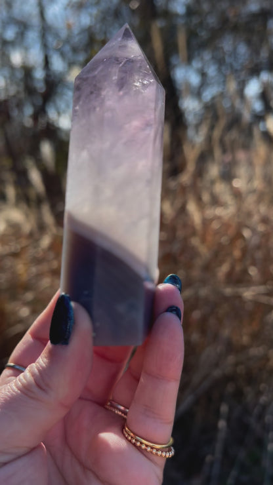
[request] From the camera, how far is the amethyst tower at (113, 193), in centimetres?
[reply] Maybe 21.2 cm.
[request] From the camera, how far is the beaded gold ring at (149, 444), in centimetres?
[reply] Maybe 22.0 cm.
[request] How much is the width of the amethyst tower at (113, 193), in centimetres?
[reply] About 3.0 cm across.
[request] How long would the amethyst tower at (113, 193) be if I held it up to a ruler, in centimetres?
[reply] I'd guess 10.5 cm.
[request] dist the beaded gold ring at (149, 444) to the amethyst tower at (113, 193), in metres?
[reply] Approximately 0.086 m.
